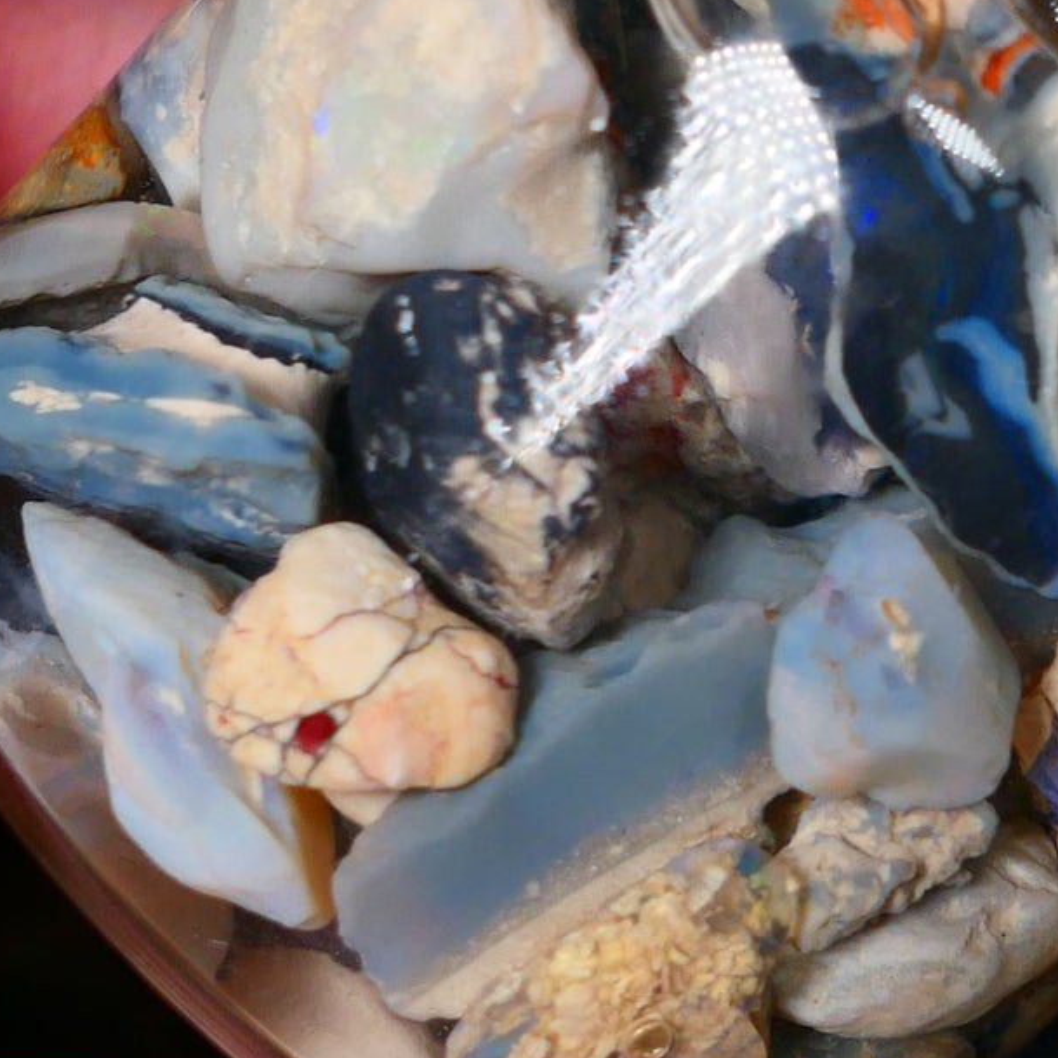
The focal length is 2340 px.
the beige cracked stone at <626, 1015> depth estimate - 10.1 cm.
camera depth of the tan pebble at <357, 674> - 9.7 cm.
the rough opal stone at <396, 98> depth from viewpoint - 10.0 cm.
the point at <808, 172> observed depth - 9.8 cm.
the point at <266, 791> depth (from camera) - 10.0 cm.
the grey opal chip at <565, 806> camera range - 9.9 cm.
